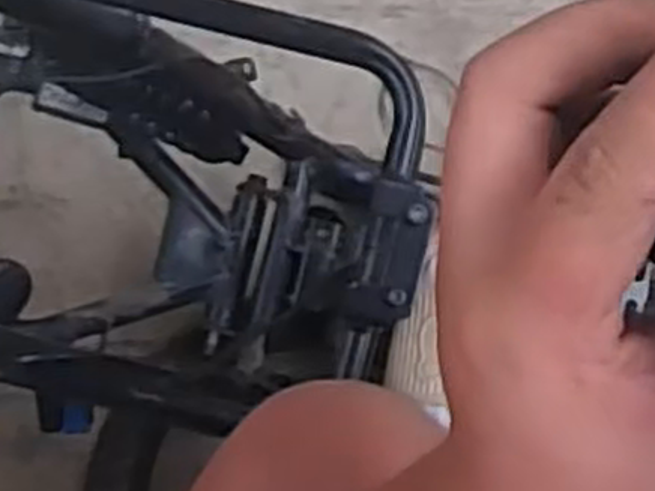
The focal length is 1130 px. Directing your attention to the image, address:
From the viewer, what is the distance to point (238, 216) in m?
0.901

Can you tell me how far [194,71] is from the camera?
29.92 inches

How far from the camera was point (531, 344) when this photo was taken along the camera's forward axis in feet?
0.754

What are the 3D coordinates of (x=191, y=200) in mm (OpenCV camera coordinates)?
(-107, -35, 890)

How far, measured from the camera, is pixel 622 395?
0.237 metres

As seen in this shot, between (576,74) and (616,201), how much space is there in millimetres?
35

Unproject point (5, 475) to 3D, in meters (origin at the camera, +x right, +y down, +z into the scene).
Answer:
(-0.283, 0.202, 0.973)

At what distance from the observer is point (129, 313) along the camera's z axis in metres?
0.861

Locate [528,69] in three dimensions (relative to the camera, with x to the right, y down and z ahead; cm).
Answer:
(4.1, -3.6, 23.7)

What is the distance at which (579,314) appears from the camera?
225 millimetres

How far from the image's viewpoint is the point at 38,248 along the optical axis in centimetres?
101.4

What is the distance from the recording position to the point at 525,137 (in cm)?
24.0

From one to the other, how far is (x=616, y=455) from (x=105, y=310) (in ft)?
2.158

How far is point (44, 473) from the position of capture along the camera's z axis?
0.978 m
